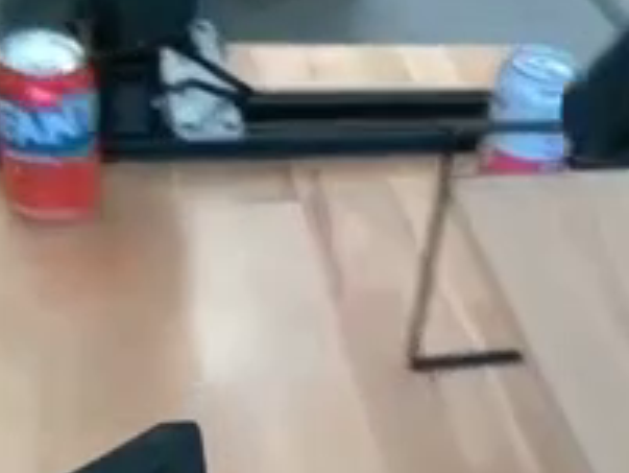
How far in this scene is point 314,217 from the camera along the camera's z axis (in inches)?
30.66

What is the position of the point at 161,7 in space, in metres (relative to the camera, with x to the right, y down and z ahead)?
(-0.103, -0.157, 0.732)

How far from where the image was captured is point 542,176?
22.91 inches

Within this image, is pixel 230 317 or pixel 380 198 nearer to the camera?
pixel 230 317

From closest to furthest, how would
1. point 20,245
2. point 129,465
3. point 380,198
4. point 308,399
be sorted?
1. point 129,465
2. point 308,399
3. point 20,245
4. point 380,198

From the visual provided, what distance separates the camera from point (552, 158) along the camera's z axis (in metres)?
0.761

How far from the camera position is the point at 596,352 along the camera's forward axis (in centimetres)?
46.6

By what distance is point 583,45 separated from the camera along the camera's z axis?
295.8 centimetres

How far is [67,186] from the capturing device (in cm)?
72.7

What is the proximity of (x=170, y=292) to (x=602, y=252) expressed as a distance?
302 millimetres

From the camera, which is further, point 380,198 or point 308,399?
point 380,198

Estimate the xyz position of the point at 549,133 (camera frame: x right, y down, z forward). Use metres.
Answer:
(0.176, -0.077, 0.749)

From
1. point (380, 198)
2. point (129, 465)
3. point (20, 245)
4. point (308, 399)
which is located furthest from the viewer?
point (380, 198)

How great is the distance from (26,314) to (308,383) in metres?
0.185

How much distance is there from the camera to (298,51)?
99.0 cm

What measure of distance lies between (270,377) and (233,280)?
9.7cm

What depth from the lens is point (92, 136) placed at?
72.5 centimetres

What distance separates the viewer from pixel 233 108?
0.841 m

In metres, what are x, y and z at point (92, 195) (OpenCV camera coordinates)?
(-0.155, -0.028, 0.750)

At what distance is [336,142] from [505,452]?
33.5 cm

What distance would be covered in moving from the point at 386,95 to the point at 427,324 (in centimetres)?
28.5

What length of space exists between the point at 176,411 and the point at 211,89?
320mm
